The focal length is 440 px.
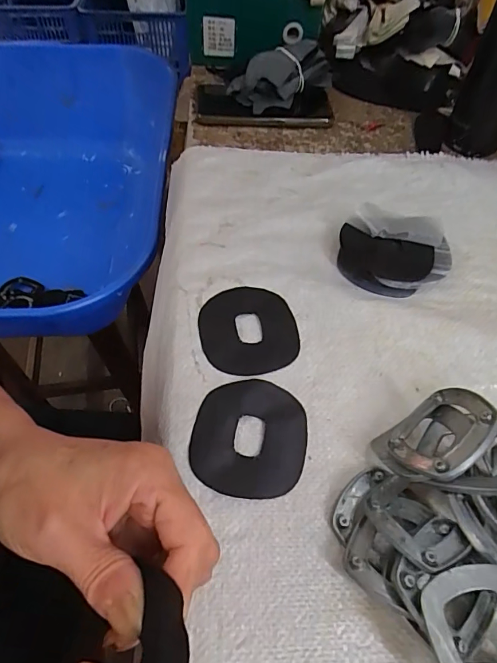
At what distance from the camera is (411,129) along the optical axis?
1.839 ft

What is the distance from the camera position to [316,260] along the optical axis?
40.3 cm

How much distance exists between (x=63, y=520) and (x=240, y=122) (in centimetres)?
47.1

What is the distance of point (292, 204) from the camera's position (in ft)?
1.451

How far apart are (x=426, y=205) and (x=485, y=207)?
61 millimetres

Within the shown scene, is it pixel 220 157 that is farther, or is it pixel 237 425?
pixel 220 157

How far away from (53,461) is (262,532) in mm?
137

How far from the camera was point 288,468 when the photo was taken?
291mm

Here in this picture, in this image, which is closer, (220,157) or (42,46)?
(220,157)

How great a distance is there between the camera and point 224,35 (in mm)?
565

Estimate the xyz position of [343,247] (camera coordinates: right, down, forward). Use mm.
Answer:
(88, -77, 406)

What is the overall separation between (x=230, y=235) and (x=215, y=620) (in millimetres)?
299

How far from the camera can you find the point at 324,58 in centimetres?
55.8

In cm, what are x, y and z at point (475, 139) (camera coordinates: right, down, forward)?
(26.9, -22.7, 52.3)

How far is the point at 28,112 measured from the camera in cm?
84.1

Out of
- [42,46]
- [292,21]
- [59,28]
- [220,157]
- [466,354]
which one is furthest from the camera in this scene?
[59,28]

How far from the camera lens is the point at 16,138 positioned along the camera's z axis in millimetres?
851

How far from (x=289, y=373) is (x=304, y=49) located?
45.2 centimetres

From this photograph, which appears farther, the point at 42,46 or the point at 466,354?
the point at 42,46

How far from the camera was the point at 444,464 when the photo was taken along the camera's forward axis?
0.247 metres

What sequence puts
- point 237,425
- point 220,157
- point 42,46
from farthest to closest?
point 42,46
point 220,157
point 237,425

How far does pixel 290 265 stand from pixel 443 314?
13.6 cm

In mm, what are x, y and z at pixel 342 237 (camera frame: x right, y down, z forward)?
(87, -87, 409)
